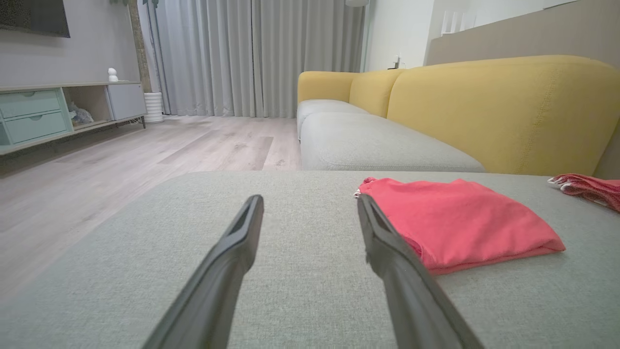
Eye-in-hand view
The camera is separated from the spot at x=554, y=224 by 319mm.
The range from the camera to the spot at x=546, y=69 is 619mm.
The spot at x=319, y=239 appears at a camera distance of 281mm.
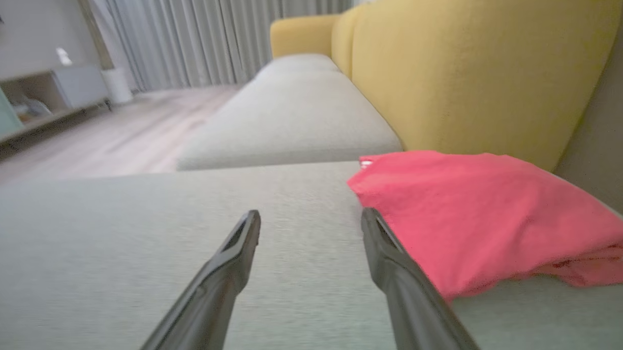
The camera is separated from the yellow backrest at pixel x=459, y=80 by 459mm.
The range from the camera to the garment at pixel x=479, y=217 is 189mm.
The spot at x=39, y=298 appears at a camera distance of 196mm.
